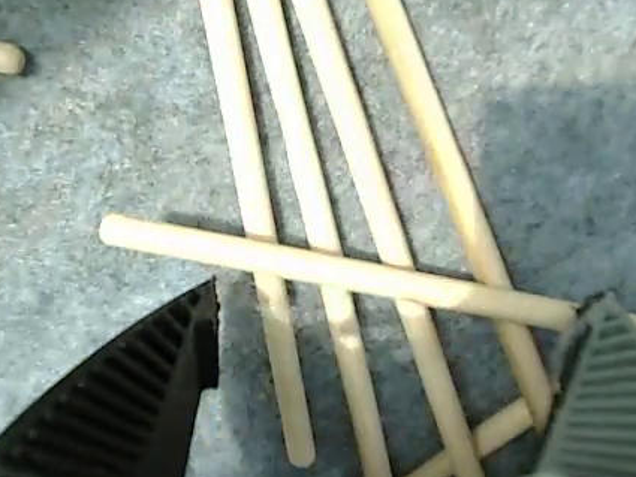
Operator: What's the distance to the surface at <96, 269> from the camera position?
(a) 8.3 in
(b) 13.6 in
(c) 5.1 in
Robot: (c) 5.1 in
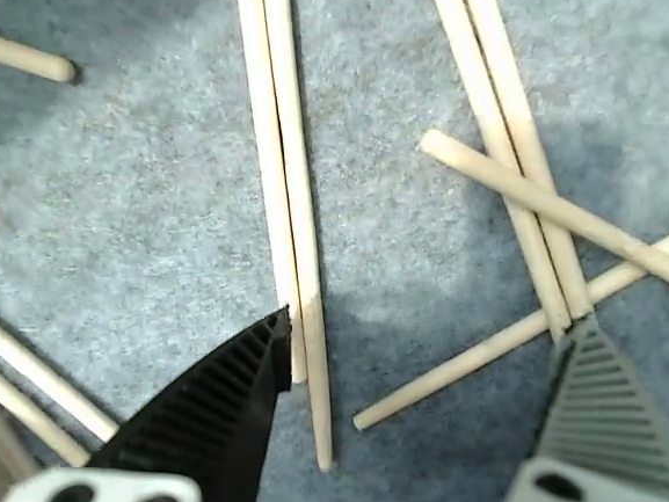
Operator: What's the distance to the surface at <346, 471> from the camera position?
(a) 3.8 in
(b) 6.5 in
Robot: (b) 6.5 in
